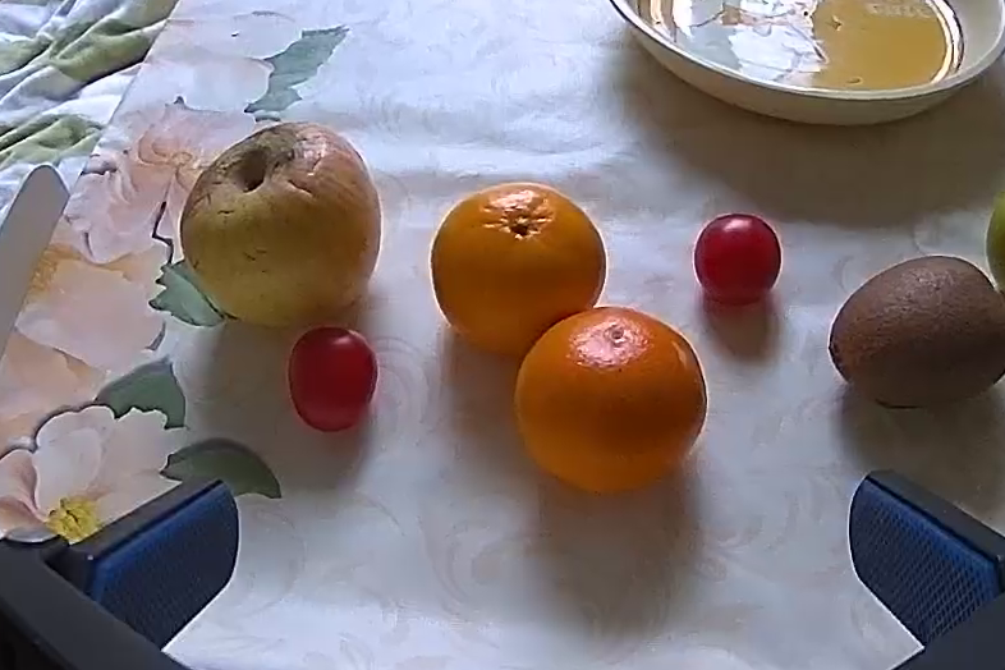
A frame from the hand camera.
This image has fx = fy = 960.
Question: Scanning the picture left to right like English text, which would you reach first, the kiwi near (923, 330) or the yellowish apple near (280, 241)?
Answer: the yellowish apple

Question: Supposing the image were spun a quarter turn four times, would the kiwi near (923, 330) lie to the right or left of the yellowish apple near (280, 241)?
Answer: right

